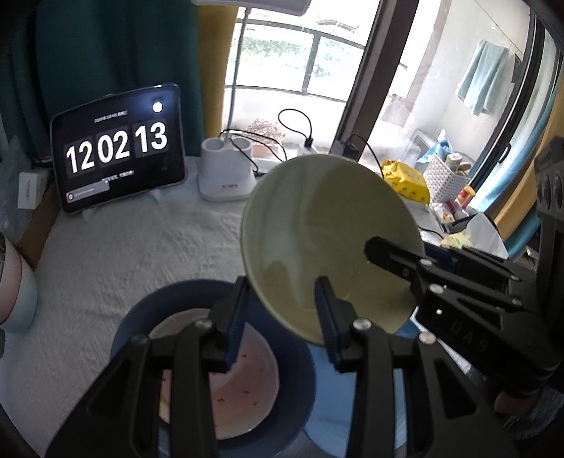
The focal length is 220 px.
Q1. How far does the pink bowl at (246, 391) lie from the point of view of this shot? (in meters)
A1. 0.170

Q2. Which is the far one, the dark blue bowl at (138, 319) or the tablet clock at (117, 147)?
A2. tablet clock

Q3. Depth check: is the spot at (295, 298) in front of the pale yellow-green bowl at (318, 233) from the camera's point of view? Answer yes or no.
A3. yes

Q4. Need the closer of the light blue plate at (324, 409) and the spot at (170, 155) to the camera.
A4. light blue plate at (324, 409)

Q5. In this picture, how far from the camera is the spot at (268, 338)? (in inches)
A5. 7.0

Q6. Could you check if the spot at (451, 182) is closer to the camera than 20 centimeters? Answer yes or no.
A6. no

